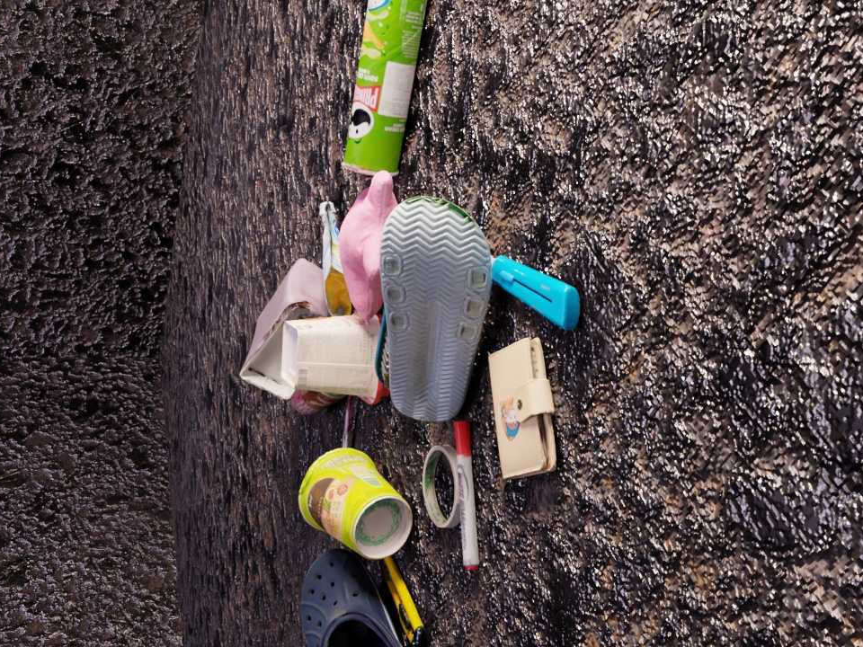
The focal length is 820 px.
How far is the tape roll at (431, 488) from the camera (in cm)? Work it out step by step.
Endpoints: (435, 445), (446, 528)
Physical span ≈ 8.8 cm
Apparent span = √((446 - 435)² + (528 - 445)²) = 84 px
Depth = focal length × physical span / apparent span = 820 × 8.8 / 84 = 85.9 cm
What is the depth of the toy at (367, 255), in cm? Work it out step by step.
Endpoints: (383, 170), (362, 319)
Physical span ≈ 18.5 cm
Apparent span = √((383 - 362)² + (319 - 170)²) = 150 px
Depth = focal length × physical span / apparent span = 820 × 18.5 / 150 = 101.1 cm
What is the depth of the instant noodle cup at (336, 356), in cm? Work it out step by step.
Endpoints: (281, 354), (375, 354)
Physical span ≈ 11.9 cm
Apparent span = 375 - 281 = 94 px
Depth = focal length × physical span / apparent span = 820 × 11.9 / 94 = 103.8 cm
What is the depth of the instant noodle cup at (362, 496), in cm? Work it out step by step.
Endpoints: (306, 473), (409, 534)
Physical span ≈ 14.5 cm
Apparent span = √((409 - 306)² + (534 - 473)²) = 120 px
Depth = focal length × physical span / apparent span = 820 × 14.5 / 120 = 99.1 cm
